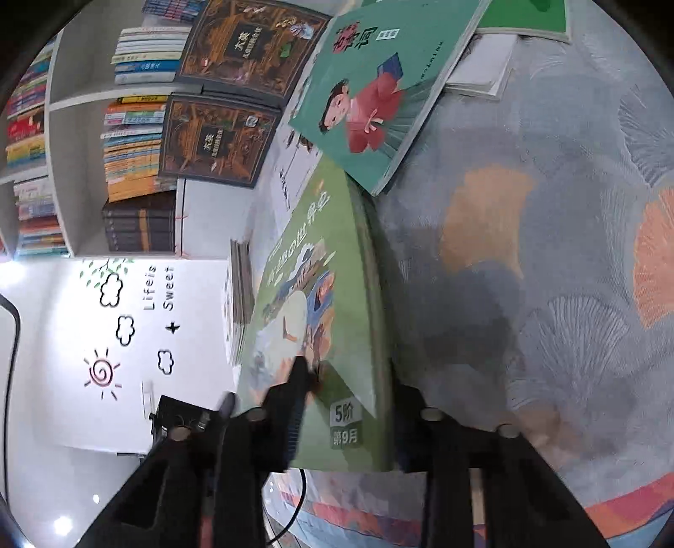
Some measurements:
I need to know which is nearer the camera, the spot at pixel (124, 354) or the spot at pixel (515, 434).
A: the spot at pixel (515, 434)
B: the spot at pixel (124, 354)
A
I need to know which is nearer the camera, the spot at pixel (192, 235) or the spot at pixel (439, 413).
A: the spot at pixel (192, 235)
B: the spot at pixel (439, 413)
B
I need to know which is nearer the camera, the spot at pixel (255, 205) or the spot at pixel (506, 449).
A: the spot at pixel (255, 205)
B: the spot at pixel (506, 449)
B
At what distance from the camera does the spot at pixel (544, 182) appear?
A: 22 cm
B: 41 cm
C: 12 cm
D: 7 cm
D
